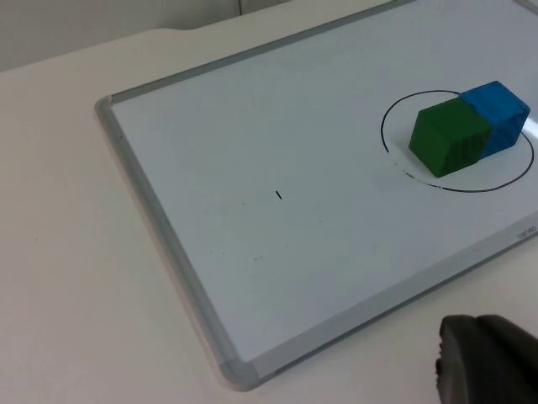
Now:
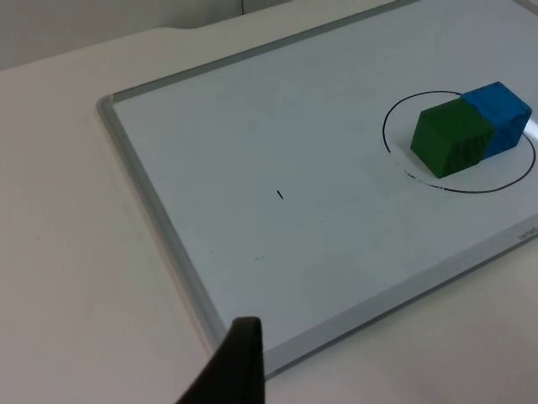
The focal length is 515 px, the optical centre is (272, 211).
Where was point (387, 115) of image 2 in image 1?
[386, 115]
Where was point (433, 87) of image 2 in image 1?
[431, 87]
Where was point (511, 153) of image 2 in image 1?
[509, 152]
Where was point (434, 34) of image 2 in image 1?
[432, 34]
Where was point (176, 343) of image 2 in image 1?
[176, 345]
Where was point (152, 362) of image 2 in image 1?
[152, 363]
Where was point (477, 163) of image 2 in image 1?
[475, 162]
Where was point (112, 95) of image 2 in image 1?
[110, 96]
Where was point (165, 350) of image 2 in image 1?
[164, 351]
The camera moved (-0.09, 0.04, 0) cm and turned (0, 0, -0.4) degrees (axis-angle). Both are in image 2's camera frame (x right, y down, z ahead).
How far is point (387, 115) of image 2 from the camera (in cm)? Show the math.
In image 1: (386, 115)
Lens distortion: small
Corrected for the turn = (386, 115) rotated by (0, 0, 0.4) degrees = (387, 116)
Shift in y = 116 − 115 = 1 px, too small to triangulate
Estimated depth ≈ 58.1 cm
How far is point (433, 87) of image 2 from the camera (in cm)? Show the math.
In image 1: (431, 87)
Lens distortion: small
Corrected for the turn = (431, 87) rotated by (0, 0, 0.4) degrees = (432, 88)
Shift in x = 432 − 433 = -1 px, too small to triangulate
Estimated depth ≈ 61.0 cm
